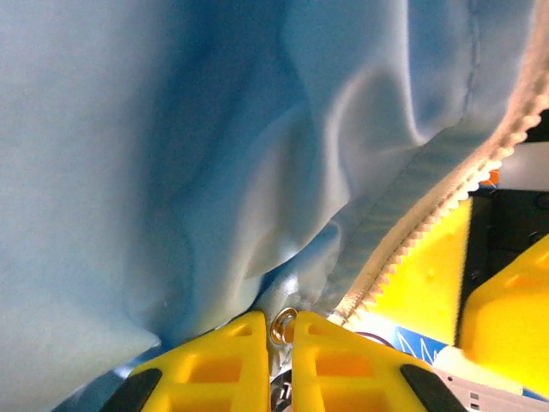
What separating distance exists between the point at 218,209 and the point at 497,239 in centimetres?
11.9

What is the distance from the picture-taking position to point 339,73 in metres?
0.06

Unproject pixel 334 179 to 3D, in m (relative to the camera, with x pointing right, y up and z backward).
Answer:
(0.013, 0.006, -0.074)

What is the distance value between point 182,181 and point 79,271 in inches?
1.03

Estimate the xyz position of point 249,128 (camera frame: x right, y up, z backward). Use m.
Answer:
(-0.005, 0.015, -0.068)

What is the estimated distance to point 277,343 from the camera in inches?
3.34

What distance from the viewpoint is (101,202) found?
0.06 meters

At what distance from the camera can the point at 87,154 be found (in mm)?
58

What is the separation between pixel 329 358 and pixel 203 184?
4.5 cm

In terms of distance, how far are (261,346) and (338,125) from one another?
49 mm

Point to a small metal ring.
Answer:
(284,325)

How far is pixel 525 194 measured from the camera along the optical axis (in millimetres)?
128

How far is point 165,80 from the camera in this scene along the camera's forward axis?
6.1 cm

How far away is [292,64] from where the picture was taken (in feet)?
0.21

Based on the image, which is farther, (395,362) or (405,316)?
(405,316)

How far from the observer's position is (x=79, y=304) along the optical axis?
0.215 feet

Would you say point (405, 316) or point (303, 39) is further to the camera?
point (405, 316)
